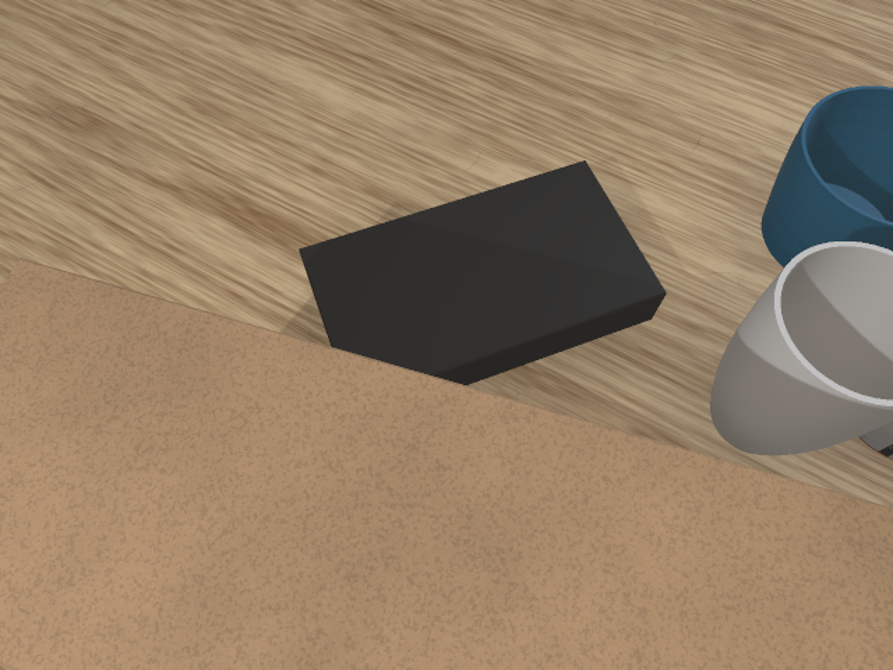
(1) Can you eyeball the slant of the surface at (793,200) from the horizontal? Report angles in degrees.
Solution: About 83°.
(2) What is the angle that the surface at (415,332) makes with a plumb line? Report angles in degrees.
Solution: About 90°.
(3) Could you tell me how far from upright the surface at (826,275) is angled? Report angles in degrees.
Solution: About 1°.
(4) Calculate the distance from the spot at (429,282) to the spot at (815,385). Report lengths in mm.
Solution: About 164 mm.
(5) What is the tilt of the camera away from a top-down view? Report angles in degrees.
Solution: About 26°.
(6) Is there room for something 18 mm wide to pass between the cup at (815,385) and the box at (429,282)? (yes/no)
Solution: Yes.
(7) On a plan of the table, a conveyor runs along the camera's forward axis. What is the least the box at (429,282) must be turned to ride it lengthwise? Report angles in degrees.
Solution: About 70°.
